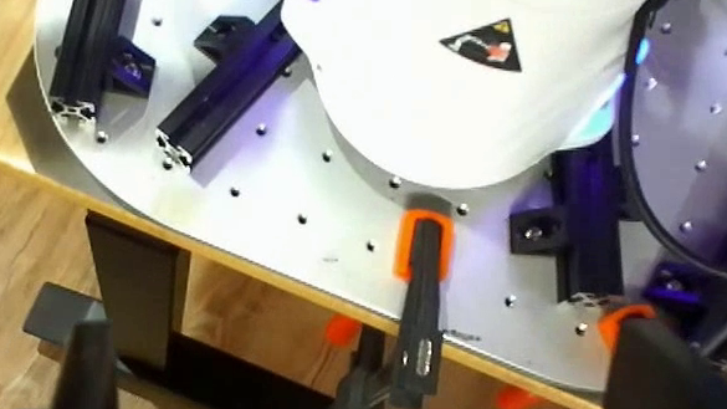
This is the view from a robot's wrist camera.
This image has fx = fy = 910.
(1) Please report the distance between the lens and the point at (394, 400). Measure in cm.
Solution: I'd say 44.6 cm.
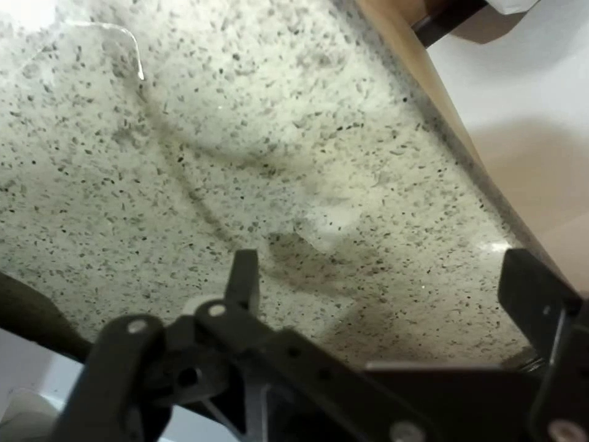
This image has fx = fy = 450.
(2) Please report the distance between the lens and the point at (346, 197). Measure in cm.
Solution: I'd say 25.0 cm.
